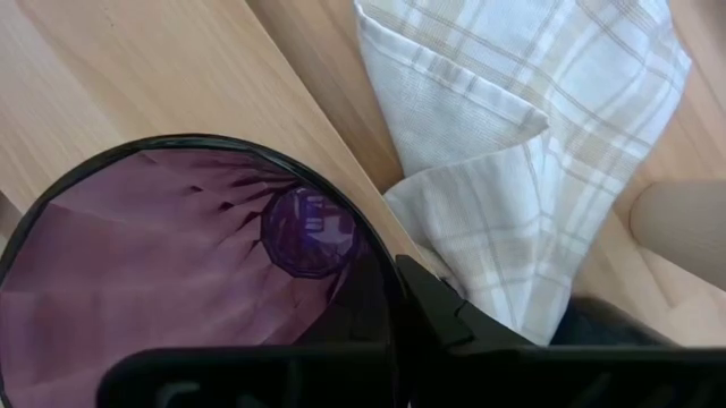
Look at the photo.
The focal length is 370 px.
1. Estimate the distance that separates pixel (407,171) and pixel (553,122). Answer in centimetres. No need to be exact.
10 cm
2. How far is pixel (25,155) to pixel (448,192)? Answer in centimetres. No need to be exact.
26 cm
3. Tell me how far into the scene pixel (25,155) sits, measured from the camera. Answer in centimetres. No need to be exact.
22 cm
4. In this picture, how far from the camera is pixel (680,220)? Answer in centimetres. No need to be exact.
23 cm
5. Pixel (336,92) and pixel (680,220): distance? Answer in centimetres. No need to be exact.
24 cm
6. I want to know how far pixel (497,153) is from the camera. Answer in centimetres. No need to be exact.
21 cm
